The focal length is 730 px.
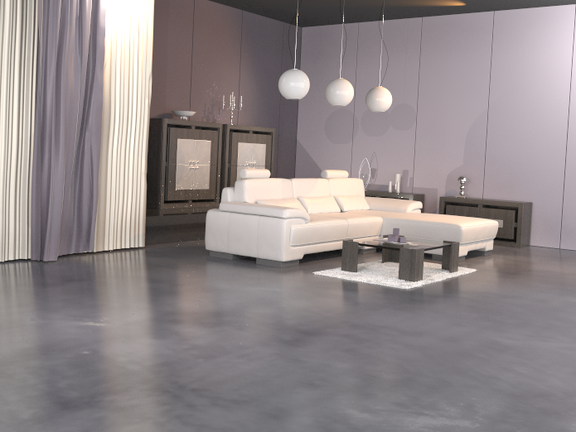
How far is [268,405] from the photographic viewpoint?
9.79 feet

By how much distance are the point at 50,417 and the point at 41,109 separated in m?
3.98

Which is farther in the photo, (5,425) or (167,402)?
(167,402)

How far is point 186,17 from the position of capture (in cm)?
923

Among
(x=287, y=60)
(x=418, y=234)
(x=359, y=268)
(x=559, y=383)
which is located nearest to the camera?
(x=559, y=383)

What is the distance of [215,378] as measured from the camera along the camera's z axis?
10.8ft

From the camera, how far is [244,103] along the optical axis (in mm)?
10350

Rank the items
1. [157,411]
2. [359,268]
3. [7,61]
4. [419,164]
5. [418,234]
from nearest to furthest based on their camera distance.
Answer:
1. [157,411]
2. [7,61]
3. [359,268]
4. [418,234]
5. [419,164]

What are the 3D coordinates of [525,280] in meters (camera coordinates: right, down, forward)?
(2.07, 0.57, 6.61)

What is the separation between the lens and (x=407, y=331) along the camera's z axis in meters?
4.42

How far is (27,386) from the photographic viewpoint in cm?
303

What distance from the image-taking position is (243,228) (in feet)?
22.2

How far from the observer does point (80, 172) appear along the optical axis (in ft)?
21.6

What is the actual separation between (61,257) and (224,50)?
446cm

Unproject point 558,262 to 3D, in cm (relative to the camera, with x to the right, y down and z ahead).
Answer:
(285, 49, 799)

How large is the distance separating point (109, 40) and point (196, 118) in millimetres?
2864

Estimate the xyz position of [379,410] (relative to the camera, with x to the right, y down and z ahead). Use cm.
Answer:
(37, 78, 302)

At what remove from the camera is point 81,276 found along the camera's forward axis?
563 centimetres

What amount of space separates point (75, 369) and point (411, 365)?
1.62 meters

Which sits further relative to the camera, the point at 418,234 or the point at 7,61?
the point at 418,234

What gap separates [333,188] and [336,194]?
86 mm

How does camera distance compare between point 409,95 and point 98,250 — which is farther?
point 409,95

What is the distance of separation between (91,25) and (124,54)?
54 centimetres
